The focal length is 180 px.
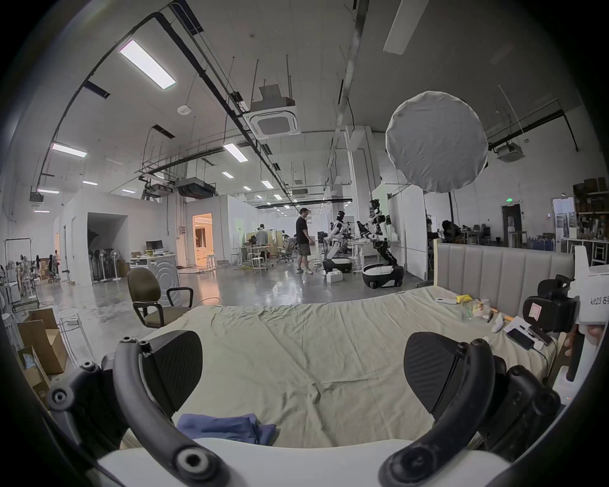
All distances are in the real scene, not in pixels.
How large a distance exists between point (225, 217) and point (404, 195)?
6.620 metres

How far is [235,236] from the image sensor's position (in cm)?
749.4

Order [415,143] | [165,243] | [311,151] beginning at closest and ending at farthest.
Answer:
[415,143]
[165,243]
[311,151]

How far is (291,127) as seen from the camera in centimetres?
328.3

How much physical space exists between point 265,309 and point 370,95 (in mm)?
6274

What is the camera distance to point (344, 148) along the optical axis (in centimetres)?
689.2

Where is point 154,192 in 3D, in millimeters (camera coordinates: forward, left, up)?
(5741, 6408, 2222)

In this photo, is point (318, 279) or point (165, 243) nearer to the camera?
point (318, 279)

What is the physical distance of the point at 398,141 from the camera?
3.732 feet

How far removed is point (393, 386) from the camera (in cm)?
40.6

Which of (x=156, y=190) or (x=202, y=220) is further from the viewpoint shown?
(x=202, y=220)

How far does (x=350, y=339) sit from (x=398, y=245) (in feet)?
12.295

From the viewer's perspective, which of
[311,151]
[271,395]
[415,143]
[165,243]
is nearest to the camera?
[271,395]

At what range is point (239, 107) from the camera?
10.357 feet

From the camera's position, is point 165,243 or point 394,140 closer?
point 394,140

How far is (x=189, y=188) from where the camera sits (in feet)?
19.704

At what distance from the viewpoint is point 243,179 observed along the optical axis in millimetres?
7899

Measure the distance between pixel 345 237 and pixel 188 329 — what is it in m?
4.008

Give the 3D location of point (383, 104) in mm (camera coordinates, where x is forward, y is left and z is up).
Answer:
(4422, -2614, 4617)

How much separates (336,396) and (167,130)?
799.4 centimetres

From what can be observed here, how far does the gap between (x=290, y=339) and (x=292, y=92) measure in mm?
6058

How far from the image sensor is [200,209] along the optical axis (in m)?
7.131

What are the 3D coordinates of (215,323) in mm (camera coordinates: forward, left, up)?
(958, 551, -486)
